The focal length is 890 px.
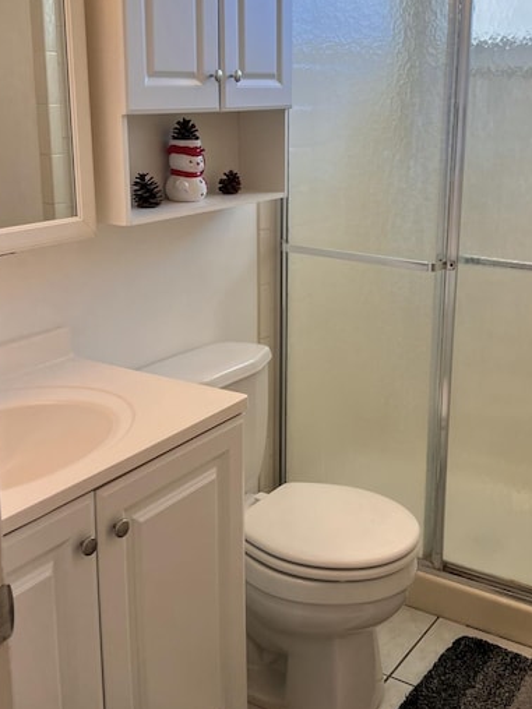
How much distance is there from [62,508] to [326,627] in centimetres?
86

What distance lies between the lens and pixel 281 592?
6.74ft

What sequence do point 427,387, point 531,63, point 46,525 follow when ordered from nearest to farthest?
point 46,525, point 531,63, point 427,387

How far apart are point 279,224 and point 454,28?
2.53 ft

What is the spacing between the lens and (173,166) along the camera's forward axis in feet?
7.04

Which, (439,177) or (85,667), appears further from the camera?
(439,177)

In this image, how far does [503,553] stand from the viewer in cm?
254

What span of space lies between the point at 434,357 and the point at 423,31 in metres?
0.90

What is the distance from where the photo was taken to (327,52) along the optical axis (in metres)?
2.51

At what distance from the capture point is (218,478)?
5.81ft

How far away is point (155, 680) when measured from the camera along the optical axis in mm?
1703

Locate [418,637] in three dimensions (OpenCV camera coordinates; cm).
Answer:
(42, 78, 251)

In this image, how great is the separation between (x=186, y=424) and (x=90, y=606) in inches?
13.7

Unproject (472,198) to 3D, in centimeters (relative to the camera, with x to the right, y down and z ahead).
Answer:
(55, -42, 234)

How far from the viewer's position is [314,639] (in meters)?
2.14

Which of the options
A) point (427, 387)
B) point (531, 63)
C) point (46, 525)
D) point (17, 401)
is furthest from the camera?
point (427, 387)

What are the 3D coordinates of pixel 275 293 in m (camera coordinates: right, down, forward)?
(0.03, -0.19, 2.74)

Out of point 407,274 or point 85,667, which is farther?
point 407,274

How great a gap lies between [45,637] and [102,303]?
876mm

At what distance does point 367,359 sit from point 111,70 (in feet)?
3.93

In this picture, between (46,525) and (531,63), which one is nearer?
(46,525)

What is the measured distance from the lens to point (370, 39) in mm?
2430

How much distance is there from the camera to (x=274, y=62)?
2.25 meters
